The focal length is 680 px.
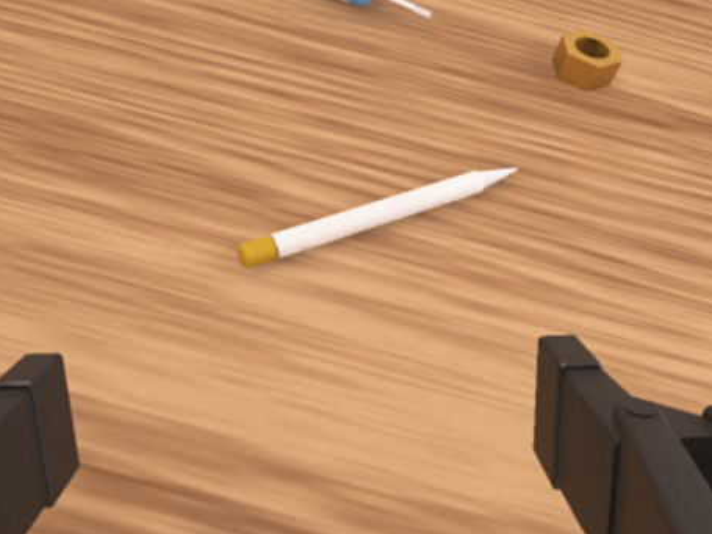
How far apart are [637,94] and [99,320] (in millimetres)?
319

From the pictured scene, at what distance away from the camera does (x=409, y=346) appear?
0.264 metres

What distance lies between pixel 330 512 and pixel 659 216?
219mm

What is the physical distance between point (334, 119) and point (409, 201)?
70 millimetres

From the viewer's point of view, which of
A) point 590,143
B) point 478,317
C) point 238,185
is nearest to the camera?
point 478,317

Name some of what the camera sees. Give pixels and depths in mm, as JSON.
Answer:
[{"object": "pen", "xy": [365, 218], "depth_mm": 289}, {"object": "nut", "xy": [586, 68], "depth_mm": 379}]

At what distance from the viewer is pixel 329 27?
388mm

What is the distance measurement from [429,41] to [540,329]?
19.8cm

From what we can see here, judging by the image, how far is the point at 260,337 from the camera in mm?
256

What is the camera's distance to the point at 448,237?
0.992 ft

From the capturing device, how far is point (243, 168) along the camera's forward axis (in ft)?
1.013

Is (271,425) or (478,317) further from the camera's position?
(478,317)

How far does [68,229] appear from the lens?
0.894 feet

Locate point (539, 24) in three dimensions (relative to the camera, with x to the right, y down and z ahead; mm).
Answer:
(115, -152, 426)

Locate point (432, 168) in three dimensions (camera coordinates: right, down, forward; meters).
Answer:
(0.037, -0.048, 0.329)

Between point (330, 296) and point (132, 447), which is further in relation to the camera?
point (330, 296)

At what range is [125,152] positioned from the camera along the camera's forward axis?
30.3cm

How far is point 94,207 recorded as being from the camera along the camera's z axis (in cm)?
28.1
